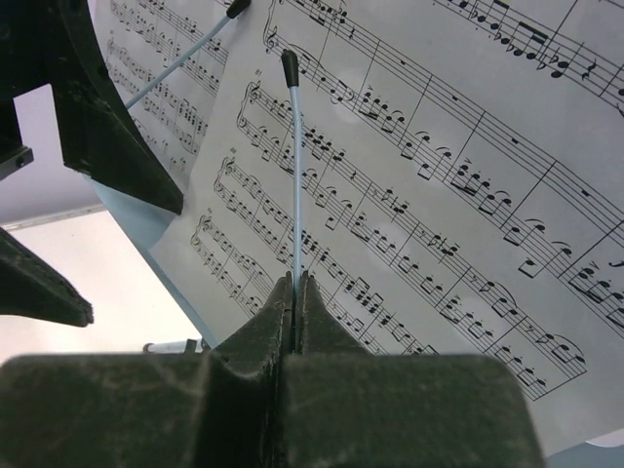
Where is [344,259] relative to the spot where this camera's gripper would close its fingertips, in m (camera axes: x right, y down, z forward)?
(0.020, -0.009, 0.030)

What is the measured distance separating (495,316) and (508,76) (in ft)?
0.272

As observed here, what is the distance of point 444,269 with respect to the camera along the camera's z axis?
0.486ft

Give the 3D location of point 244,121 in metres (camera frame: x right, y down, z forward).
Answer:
(-0.035, -0.057, 0.190)

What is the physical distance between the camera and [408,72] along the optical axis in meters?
0.133

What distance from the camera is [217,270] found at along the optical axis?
0.232 metres

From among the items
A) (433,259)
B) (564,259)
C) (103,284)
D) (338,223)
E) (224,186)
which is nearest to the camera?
(564,259)

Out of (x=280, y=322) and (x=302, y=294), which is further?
(x=302, y=294)

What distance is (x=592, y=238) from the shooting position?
0.373 feet

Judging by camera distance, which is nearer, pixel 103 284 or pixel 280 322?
pixel 280 322

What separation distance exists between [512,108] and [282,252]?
123 millimetres

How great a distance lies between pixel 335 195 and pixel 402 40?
0.066 m

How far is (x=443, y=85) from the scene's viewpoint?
0.416 ft

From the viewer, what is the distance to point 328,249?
183 millimetres

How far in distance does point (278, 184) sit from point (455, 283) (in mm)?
94

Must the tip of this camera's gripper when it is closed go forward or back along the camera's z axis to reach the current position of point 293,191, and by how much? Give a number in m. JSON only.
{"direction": "forward", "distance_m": 0.034}

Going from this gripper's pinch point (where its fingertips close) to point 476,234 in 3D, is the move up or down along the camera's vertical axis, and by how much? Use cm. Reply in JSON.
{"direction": "up", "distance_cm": 2.0}

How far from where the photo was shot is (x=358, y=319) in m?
0.185

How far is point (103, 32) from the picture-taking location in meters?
0.250

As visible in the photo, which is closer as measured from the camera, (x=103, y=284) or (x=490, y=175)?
(x=490, y=175)

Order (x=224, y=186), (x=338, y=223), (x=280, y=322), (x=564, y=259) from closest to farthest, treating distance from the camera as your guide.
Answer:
(x=280, y=322)
(x=564, y=259)
(x=338, y=223)
(x=224, y=186)

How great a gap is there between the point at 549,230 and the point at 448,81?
0.058 meters

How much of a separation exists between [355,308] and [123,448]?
16.0 centimetres

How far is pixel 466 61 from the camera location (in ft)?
0.395

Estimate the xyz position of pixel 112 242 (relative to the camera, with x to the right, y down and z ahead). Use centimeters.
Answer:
(-41.3, 1.3, 77.7)

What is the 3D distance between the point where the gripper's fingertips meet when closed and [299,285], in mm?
12

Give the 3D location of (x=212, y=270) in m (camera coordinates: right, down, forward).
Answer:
(-0.063, 0.021, 0.235)
